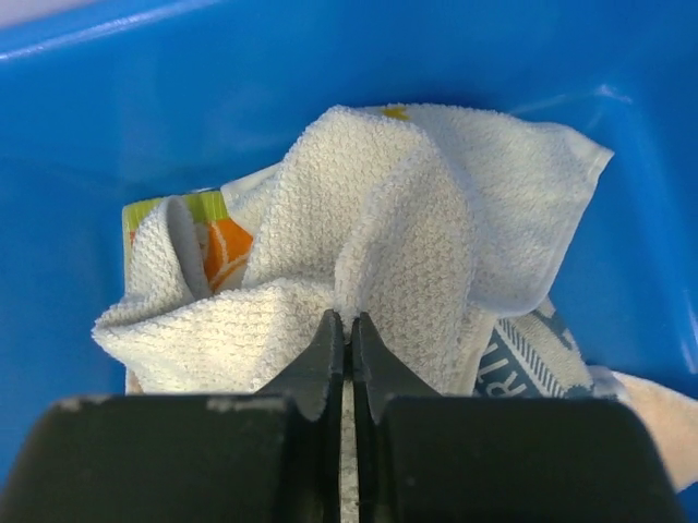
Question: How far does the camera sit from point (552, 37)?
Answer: 19.7cm

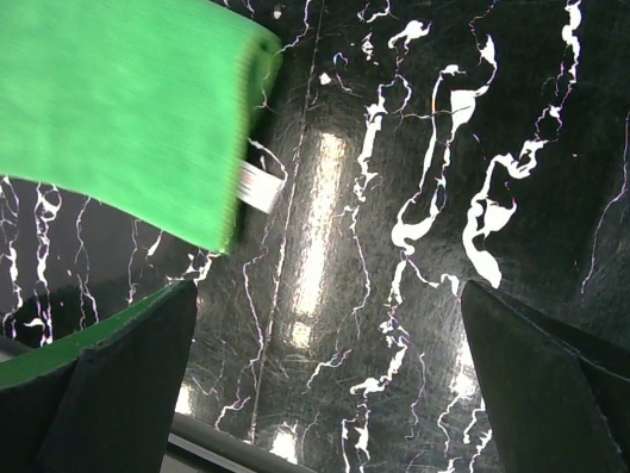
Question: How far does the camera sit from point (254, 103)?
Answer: 28.4cm

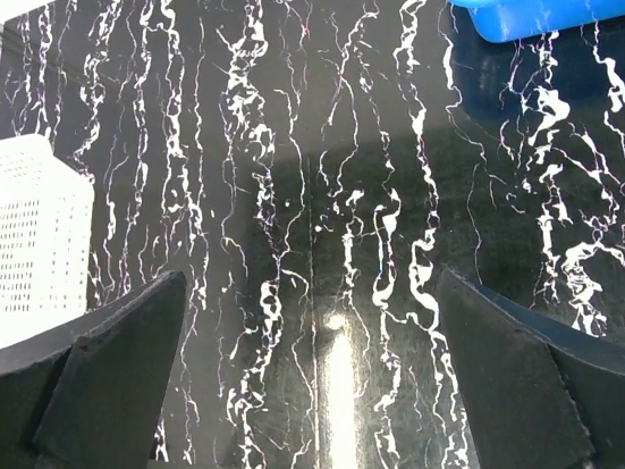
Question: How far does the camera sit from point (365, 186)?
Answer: 47.5cm

